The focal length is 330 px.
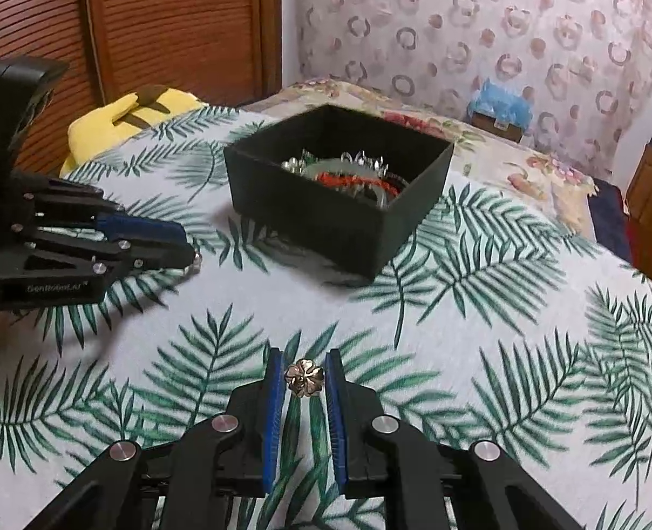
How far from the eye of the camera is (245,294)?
19.8cm

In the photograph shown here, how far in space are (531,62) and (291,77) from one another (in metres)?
1.647

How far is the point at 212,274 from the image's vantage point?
21.0 centimetres

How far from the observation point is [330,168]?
0.250 metres

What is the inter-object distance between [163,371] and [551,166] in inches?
54.44

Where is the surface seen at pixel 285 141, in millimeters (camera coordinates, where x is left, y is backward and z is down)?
(33, -267, -104)

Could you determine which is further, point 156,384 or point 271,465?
point 156,384

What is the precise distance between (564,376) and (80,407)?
288mm

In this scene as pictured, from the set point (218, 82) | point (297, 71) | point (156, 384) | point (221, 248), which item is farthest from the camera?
point (297, 71)

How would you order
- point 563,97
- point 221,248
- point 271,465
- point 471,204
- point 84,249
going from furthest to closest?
1. point 563,97
2. point 471,204
3. point 221,248
4. point 84,249
5. point 271,465

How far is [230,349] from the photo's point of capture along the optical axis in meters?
0.171

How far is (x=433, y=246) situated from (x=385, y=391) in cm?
12.2

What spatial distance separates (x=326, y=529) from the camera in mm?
109

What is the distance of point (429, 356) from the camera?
0.173m

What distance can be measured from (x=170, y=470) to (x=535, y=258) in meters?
0.277

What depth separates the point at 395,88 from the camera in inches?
75.15

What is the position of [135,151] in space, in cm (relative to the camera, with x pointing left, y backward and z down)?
(23.4, -34.9, -14.5)

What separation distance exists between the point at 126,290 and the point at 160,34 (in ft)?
3.275

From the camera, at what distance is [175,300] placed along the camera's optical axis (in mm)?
192

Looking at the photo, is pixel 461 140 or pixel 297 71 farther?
pixel 297 71

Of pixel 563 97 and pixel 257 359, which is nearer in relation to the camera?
pixel 257 359

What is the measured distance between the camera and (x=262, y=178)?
0.211 meters

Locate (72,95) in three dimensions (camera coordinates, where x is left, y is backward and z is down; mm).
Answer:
(682, -623, -479)
